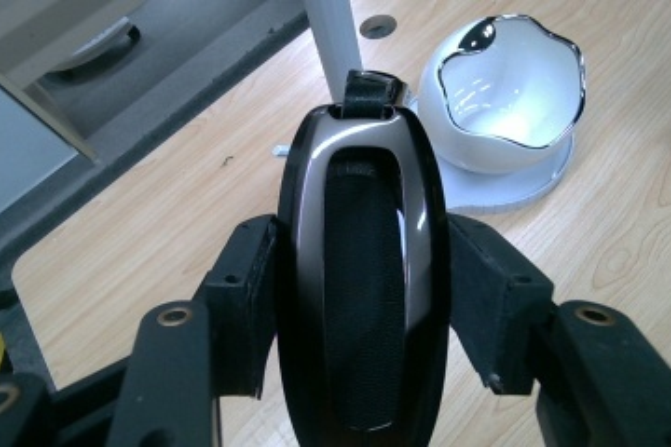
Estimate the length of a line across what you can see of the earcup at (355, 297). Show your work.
Real span ≈ 1.8 cm
Edges: (325, 297), (403, 297)
Span in pixels = 403 - 325 = 78 px
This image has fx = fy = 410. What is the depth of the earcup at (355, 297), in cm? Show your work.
Distance from the camera = focal length × real span / span in pixels = 410 × 1.8 / 78 = 9.5 cm
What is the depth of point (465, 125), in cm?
40.2
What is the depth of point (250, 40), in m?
1.60
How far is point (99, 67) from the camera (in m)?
1.76
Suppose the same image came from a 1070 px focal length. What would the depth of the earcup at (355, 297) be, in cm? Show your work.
Distance from the camera = focal length × real span / span in pixels = 1070 × 1.8 / 78 = 24.7 cm
